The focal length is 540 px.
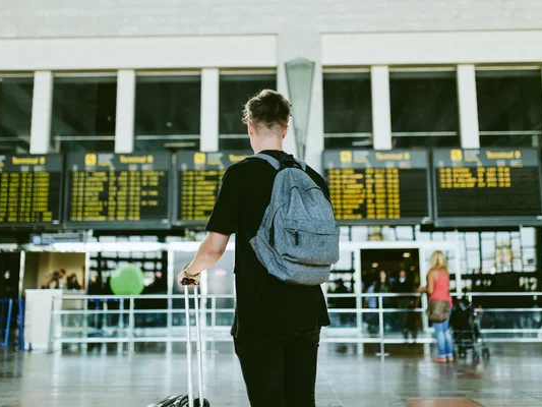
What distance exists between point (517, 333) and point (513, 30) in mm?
5950

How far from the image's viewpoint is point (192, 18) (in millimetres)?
11073

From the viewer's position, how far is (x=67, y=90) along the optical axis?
37.4ft

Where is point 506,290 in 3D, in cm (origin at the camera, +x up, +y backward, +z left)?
(-181, -1135, -490)

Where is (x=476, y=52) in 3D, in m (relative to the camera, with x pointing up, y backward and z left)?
(3.02, -10.91, -4.11)

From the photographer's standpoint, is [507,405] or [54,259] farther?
[54,259]

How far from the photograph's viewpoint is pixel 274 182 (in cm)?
184

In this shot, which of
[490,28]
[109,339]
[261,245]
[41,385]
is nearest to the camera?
[261,245]

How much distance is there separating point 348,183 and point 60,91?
251 inches

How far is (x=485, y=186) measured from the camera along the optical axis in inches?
369

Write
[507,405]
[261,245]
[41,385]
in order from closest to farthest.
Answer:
[261,245], [507,405], [41,385]

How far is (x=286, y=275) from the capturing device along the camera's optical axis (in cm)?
173

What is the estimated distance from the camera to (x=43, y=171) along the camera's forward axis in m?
9.68

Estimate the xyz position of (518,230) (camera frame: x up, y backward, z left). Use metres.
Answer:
(-0.56, -11.41, -5.16)

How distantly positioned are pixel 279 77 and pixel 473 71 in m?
3.91

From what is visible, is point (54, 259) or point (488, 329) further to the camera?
point (54, 259)

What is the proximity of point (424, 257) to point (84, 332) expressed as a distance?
22.0 feet

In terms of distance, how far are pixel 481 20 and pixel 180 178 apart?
6.79m

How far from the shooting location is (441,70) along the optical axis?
11186 mm

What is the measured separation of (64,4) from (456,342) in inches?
389

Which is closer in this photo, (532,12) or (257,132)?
(257,132)

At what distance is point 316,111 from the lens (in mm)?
10727

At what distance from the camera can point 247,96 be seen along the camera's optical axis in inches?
442
